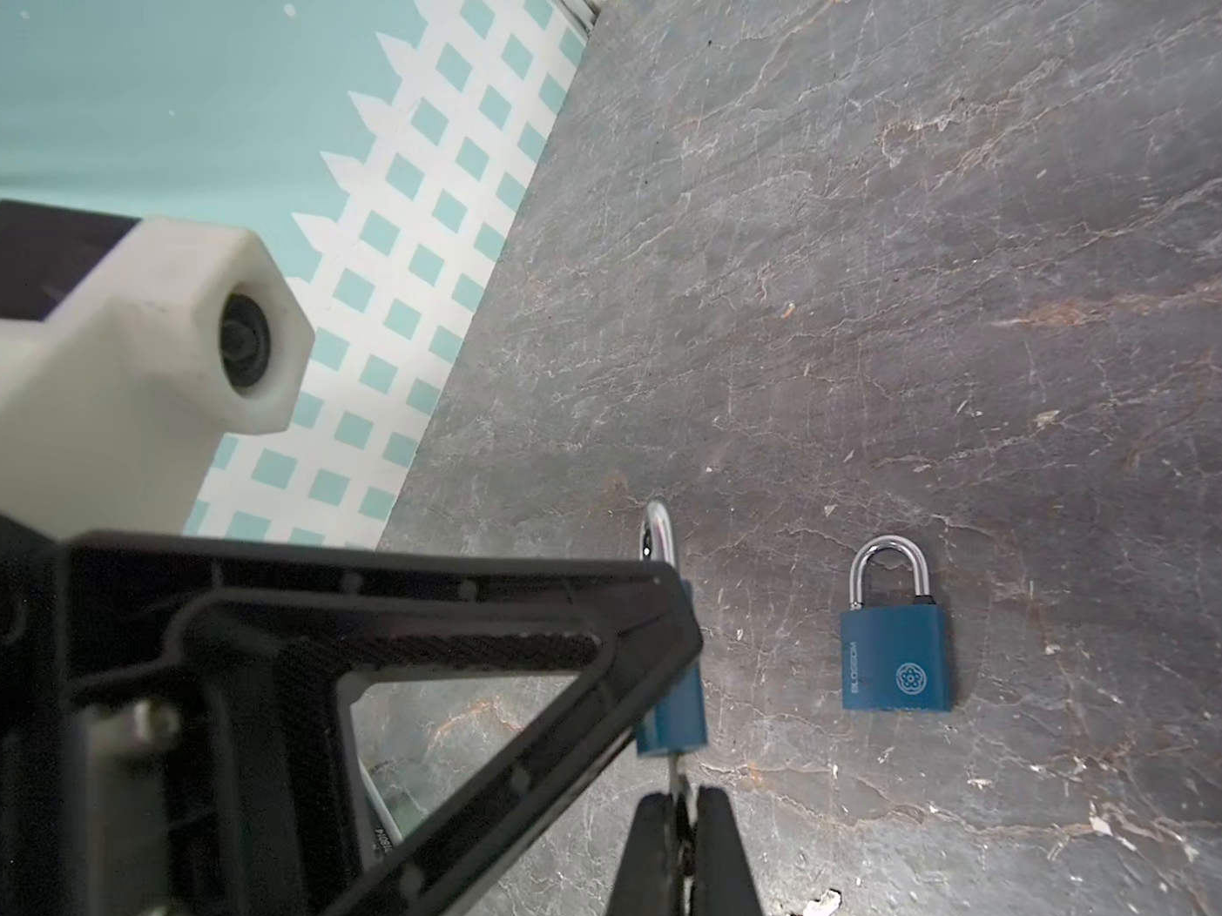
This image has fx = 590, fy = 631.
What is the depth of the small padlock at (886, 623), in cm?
21.2
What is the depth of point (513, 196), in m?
0.673
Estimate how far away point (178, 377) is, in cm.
10.6
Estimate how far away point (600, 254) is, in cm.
46.1
